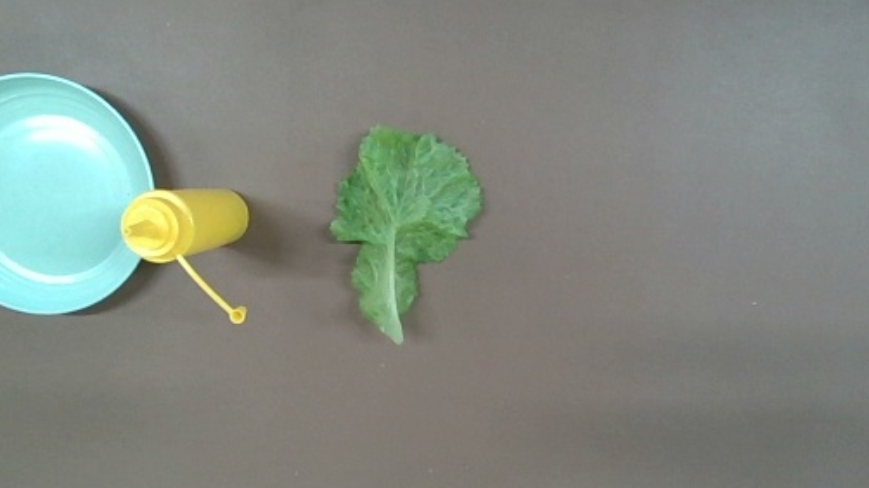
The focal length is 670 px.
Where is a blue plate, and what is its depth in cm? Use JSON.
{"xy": [32, 172], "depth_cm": 56.5}
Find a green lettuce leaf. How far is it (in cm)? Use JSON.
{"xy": [409, 203], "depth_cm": 54.6}
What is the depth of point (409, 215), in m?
0.544
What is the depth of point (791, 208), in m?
0.557
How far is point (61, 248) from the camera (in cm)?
57.4
